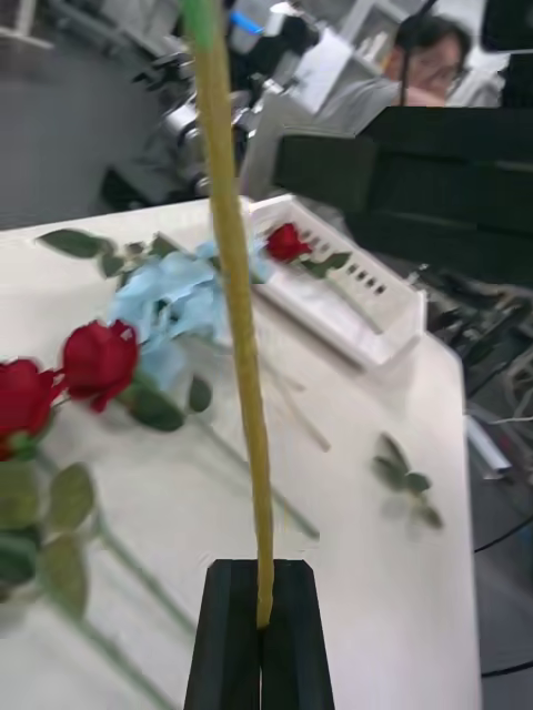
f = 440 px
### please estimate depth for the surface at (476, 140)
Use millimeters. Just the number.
169

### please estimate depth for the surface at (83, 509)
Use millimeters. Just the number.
308

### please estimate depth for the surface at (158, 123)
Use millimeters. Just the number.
3903

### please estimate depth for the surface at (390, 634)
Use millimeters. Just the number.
408

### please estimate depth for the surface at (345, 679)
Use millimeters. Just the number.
355

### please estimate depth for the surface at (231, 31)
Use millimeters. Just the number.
2012

